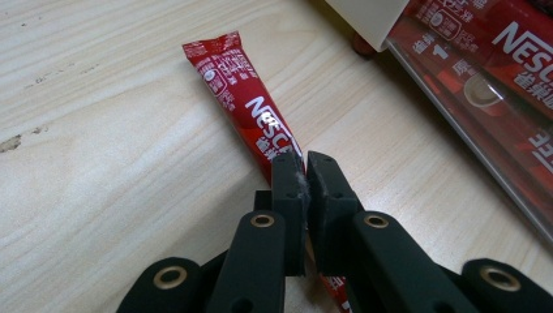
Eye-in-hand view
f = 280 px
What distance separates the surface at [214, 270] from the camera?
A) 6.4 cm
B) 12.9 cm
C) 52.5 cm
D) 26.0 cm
A
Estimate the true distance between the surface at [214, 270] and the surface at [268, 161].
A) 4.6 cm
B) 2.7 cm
A
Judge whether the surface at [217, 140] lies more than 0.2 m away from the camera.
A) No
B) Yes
A
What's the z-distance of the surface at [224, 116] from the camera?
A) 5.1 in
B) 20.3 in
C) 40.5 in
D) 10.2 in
A
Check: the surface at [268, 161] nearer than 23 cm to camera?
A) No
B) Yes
B
